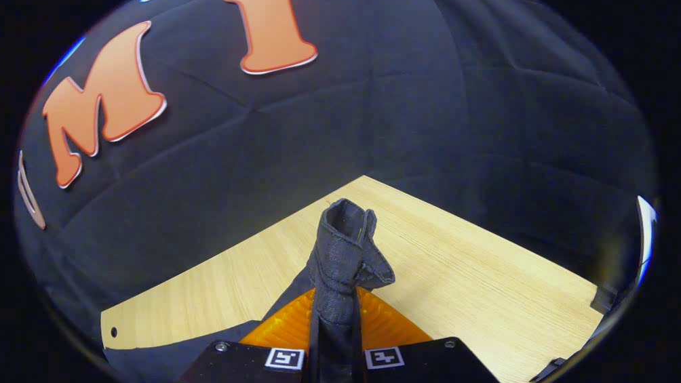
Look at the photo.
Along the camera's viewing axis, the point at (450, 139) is 56.7cm out.
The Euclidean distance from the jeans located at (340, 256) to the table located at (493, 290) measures 22.8cm.
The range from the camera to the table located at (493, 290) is 19.9cm.
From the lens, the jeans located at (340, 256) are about 12.9cm away.
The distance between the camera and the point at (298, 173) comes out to 47.9cm.
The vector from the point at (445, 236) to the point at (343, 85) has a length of 39.6cm.
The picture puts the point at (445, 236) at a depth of 31.0cm.
